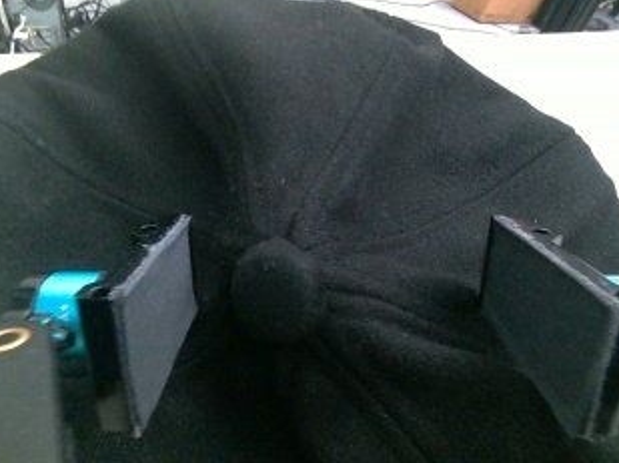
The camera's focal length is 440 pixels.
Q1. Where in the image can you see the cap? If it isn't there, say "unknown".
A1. x=293, y=133

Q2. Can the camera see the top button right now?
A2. yes

